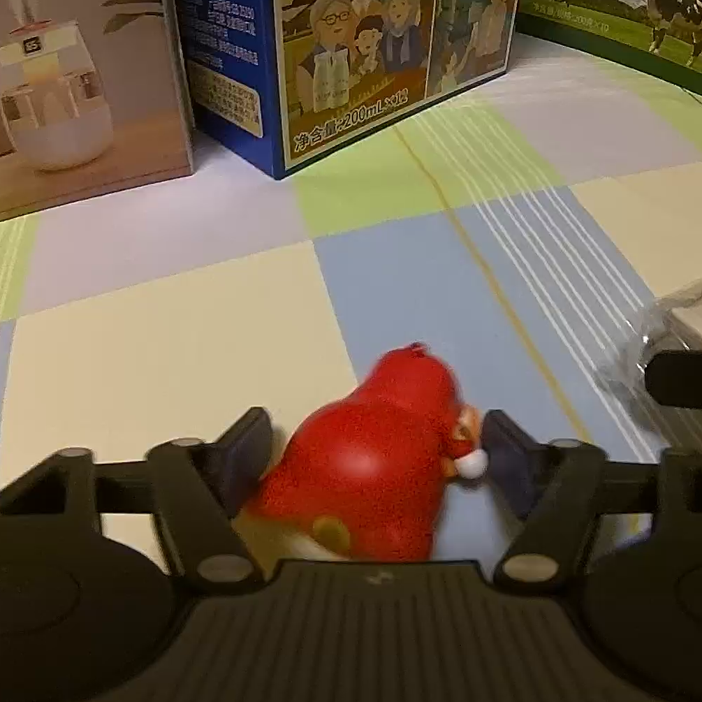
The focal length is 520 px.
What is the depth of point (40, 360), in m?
0.182
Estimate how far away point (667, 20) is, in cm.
36.1
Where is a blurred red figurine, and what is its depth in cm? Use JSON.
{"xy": [372, 466], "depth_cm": 12.0}
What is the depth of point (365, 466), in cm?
12.0
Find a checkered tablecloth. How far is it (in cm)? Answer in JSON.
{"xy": [149, 354], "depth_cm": 18.9}
